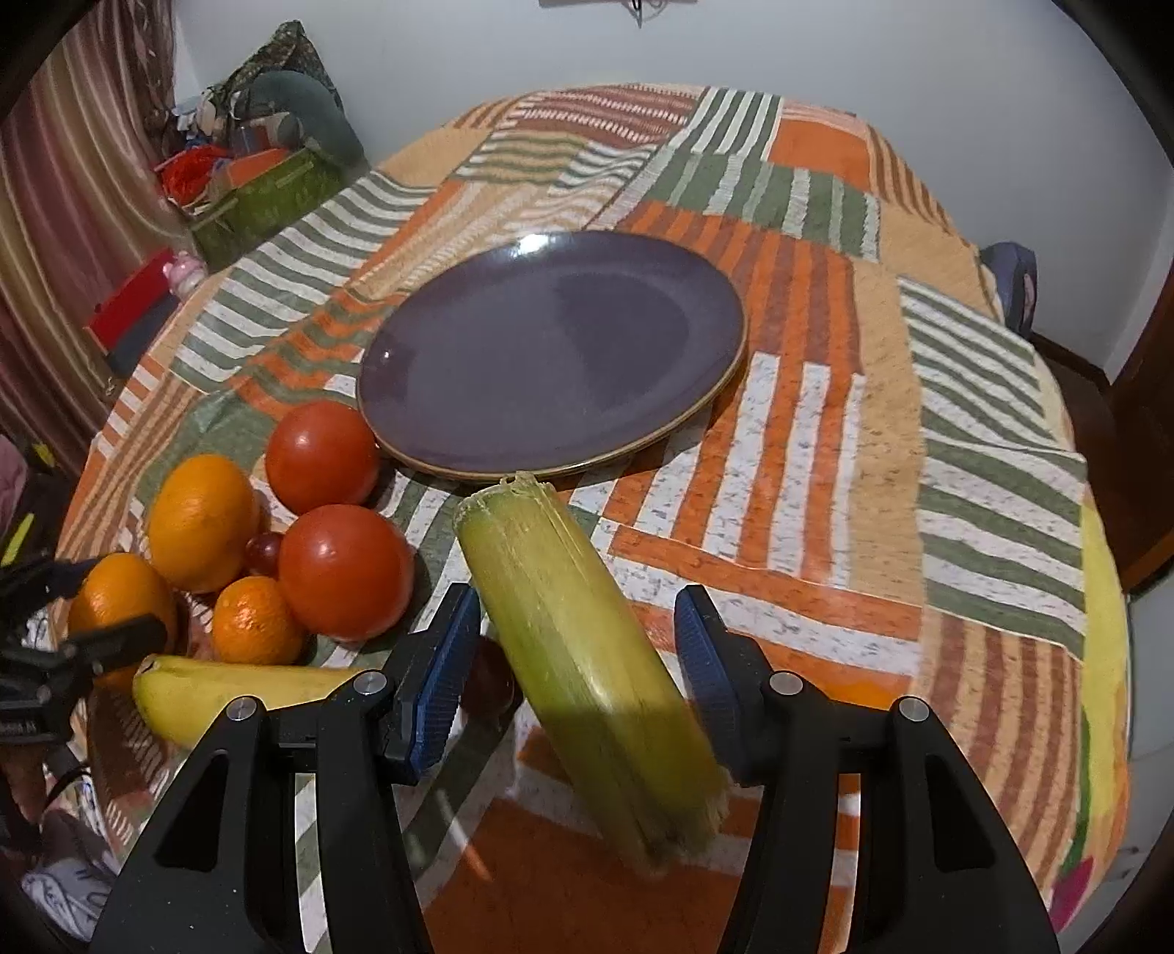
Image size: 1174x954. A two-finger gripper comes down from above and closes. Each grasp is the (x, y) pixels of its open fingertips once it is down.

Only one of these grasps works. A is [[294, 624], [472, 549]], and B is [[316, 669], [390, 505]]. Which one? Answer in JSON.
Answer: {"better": "B", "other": "blocked"}

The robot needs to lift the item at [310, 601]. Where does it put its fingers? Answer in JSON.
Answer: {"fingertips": [[328, 681], [383, 499]]}

